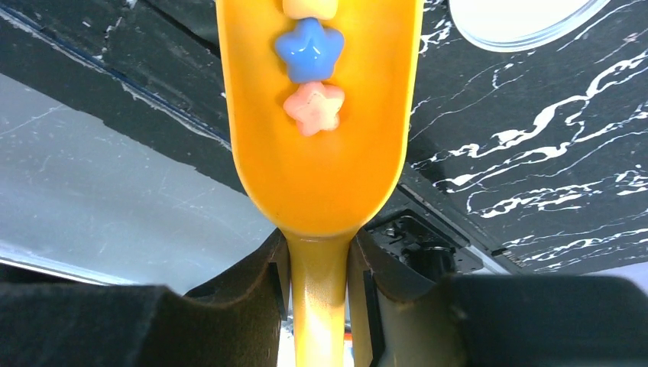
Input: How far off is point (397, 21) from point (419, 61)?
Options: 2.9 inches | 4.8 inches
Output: 4.8 inches
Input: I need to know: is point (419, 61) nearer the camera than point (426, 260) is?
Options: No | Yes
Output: Yes
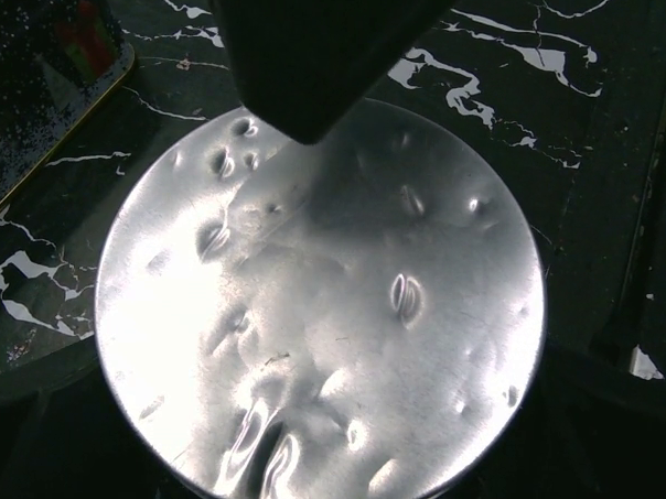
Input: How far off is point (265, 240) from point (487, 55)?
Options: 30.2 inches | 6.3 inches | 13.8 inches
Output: 6.3 inches
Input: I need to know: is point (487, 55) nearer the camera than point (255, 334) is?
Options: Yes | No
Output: No
